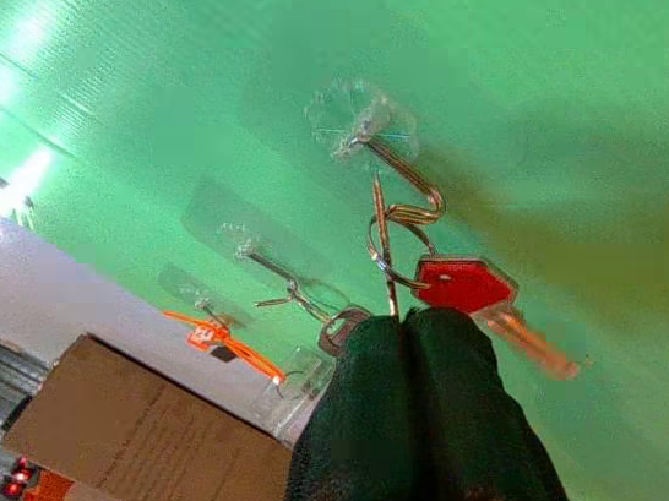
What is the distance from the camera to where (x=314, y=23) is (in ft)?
0.33

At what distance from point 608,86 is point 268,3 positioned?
0.07m

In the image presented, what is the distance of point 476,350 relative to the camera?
8.0 centimetres

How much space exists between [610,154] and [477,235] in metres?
0.04

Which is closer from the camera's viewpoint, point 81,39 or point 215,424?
point 81,39

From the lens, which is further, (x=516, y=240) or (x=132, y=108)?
(x=132, y=108)

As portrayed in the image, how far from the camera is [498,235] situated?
0.395 ft

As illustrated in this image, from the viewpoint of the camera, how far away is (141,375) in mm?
583

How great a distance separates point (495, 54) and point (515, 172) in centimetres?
2.7

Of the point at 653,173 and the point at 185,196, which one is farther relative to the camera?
the point at 185,196

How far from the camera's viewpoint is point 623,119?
0.09m

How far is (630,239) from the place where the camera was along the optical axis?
0.10 metres

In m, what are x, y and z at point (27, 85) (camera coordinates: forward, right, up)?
(0.183, -0.110, 0.060)

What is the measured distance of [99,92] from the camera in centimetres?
16.3

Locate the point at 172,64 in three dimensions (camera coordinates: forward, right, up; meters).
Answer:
(0.132, -0.043, 0.049)

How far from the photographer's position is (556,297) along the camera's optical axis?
128 mm

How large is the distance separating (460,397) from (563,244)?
6.3 cm
